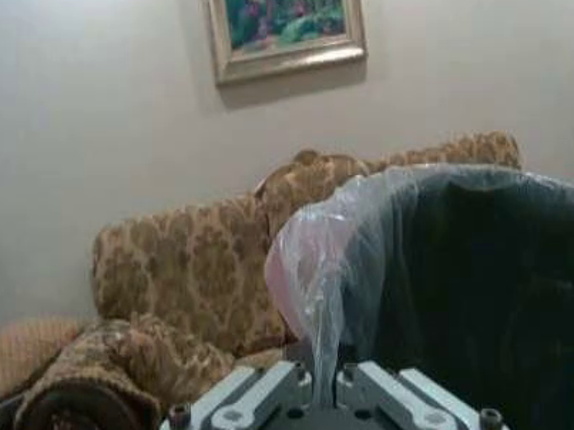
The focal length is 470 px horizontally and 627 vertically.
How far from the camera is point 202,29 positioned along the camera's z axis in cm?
223.4

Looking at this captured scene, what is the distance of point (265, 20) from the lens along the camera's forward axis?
2.293 meters

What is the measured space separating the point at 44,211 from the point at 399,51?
6.057 feet

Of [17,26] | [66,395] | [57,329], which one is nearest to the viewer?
[66,395]

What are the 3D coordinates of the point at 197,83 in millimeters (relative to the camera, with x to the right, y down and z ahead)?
(-434, -480, 2236)

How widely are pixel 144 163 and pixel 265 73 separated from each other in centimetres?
67.0

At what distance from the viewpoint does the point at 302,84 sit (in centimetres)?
234.8

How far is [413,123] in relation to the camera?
97.29 inches

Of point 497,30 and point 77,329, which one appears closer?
point 77,329

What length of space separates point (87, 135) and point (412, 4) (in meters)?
1.721

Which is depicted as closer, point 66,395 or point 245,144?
point 66,395

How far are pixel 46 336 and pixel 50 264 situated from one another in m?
0.436

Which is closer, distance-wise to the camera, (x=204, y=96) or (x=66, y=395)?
(x=66, y=395)

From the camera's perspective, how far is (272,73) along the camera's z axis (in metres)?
2.303

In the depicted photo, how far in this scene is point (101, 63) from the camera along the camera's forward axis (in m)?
2.146

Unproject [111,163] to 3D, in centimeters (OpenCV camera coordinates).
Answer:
(-81.5, -18.4, 216.1)

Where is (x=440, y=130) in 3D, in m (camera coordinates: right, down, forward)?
(0.836, -0.348, 2.491)

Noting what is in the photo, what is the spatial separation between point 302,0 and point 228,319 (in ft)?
4.113

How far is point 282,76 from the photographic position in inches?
91.58

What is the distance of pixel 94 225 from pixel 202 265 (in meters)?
0.588

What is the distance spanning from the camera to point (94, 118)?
214.3 centimetres

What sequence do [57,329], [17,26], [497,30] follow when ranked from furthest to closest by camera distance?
[497,30]
[17,26]
[57,329]

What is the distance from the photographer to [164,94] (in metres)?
2.205
